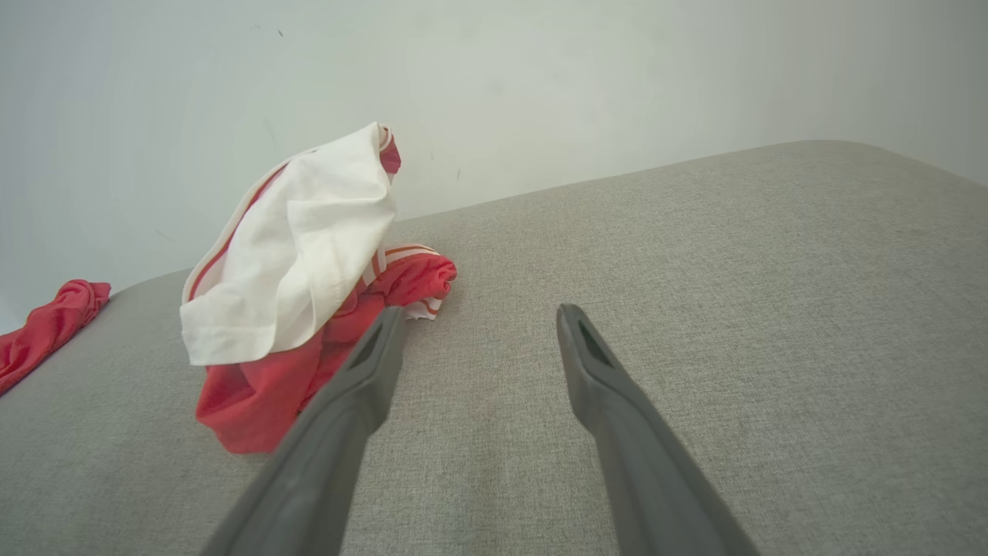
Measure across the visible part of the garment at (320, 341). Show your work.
Actual size: about 15.3 cm
Edges: (213, 429), (433, 250)
Apparent size = sqrt((433 - 213)^2 + (429 - 250)^2) = 284 px
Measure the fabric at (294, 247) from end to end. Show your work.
Actual size: about 14.3 cm
Edges: (214, 363), (379, 126)
Apparent size = sqrt((379 - 214)^2 + (363 - 126)^2) = 289 px
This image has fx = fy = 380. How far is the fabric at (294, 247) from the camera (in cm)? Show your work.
Depth = focal length * actual size / apparent size = 380 * 14.3 / 289 = 18.8 cm
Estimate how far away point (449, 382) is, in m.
0.216
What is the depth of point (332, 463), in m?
0.066
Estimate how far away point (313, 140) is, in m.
0.586
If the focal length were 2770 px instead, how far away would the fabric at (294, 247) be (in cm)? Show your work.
Depth = focal length * actual size / apparent size = 2770 * 14.3 / 289 = 137.1 cm
